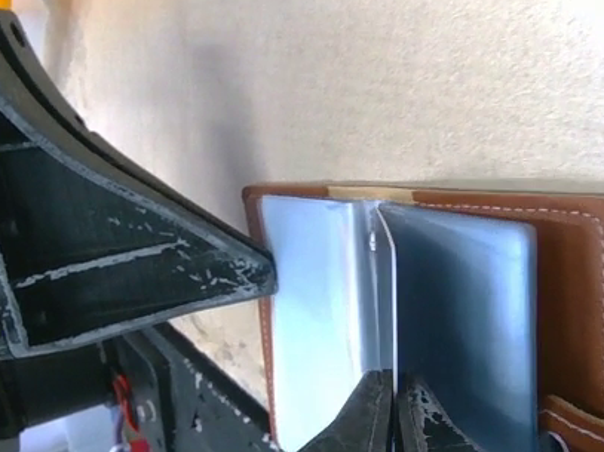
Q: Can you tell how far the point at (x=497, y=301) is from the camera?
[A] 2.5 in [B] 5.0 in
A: [B] 5.0 in
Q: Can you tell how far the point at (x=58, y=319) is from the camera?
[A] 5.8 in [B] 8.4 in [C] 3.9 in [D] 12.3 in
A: [B] 8.4 in
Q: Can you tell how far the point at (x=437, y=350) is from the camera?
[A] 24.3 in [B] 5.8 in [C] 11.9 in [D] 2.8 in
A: [B] 5.8 in
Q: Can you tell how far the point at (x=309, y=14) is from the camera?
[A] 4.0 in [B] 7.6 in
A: [B] 7.6 in
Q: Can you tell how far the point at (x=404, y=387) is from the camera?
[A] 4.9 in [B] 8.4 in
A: [A] 4.9 in
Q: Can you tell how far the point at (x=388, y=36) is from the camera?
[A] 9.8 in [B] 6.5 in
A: [B] 6.5 in
